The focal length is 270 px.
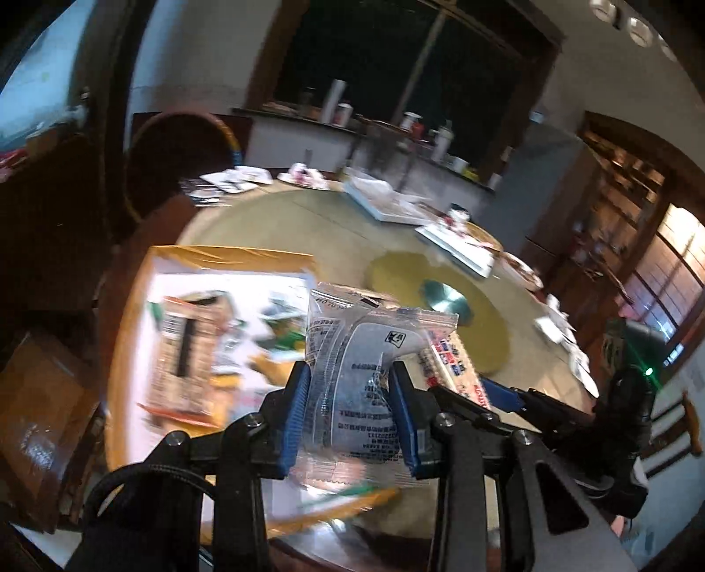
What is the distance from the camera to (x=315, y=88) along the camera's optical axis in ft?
4.04

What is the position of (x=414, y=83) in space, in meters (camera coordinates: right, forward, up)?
(0.415, 1.289, 1.358)

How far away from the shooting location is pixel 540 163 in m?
1.33

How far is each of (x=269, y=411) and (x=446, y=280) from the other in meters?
0.56

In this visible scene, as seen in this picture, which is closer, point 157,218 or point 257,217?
point 157,218

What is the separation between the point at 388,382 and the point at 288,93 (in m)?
1.70

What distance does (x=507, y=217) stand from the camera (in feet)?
5.36

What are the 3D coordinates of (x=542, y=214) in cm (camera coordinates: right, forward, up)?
(121.9, 133.8, 52.7)

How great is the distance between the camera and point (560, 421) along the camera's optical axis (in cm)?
14.0

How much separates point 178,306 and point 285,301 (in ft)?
0.48

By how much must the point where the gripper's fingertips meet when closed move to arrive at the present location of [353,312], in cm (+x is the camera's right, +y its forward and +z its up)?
(0.2, 0.0, 2.8)

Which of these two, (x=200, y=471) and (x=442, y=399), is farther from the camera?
(x=442, y=399)

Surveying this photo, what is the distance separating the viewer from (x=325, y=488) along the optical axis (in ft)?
0.60

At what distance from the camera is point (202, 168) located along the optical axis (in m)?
1.29

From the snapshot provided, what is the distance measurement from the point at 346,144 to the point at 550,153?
1376mm

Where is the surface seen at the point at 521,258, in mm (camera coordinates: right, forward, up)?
(1150, 1541, 261)

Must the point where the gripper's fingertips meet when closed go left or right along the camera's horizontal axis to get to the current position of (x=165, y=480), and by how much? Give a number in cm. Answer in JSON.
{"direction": "left", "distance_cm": 5.2}

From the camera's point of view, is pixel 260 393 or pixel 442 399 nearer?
pixel 442 399

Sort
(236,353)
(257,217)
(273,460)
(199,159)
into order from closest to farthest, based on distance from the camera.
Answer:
(273,460) → (236,353) → (257,217) → (199,159)

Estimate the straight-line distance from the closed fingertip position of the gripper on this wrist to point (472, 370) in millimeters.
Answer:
119

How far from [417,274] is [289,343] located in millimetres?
371

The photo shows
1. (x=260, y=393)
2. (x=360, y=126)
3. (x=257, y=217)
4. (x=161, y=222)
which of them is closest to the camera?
(x=260, y=393)

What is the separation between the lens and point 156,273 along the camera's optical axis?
0.938 ft

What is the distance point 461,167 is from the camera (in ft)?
5.47

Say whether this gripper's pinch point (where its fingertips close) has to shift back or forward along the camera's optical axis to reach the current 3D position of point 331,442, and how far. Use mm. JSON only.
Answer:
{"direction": "back", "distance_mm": 25}

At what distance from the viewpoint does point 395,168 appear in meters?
1.59

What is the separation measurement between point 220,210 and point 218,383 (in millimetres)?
439
